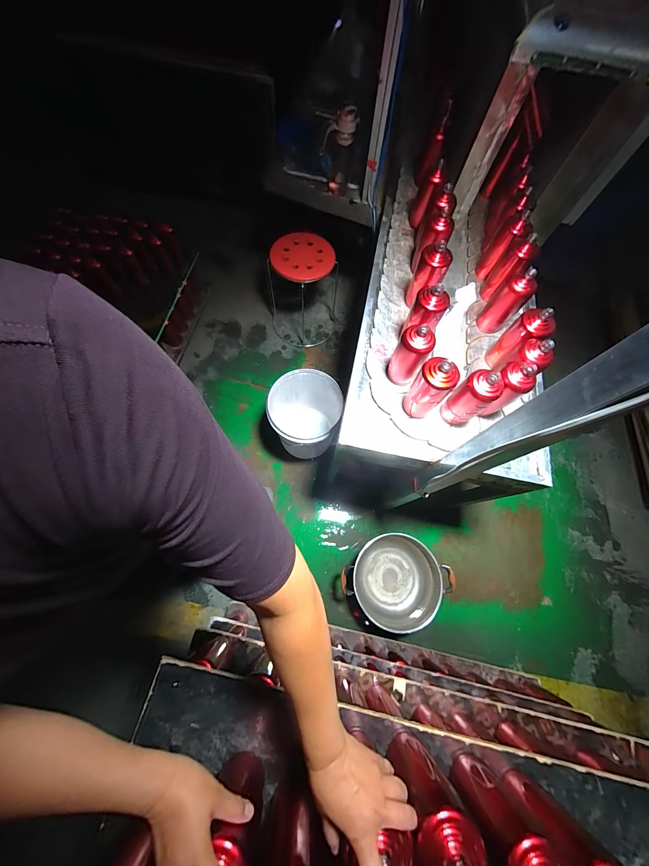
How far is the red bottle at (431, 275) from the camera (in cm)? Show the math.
Endpoints: (440, 242), (409, 308)
Physical span ≈ 21.2 cm
Span in pixels = sqrt((440 - 409)^2 + (308 - 242)^2) = 73 px
Focal length ≈ 290 px
Depth = focal length * physical span / span in pixels = 290 * 21.2 / 73 = 84.2 cm
